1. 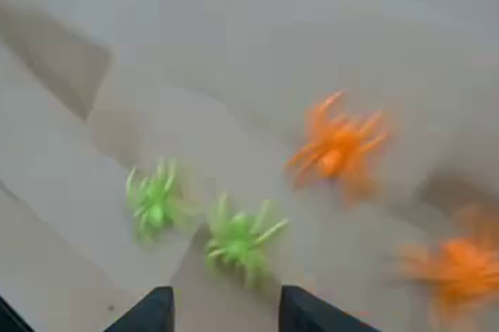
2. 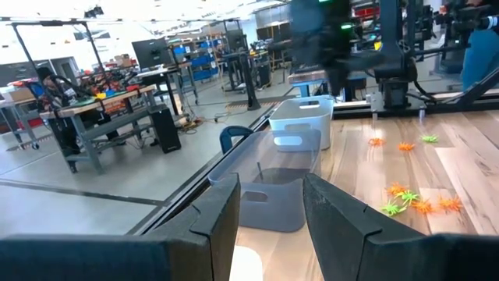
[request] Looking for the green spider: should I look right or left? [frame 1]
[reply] left
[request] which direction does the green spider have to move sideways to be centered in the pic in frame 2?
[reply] left
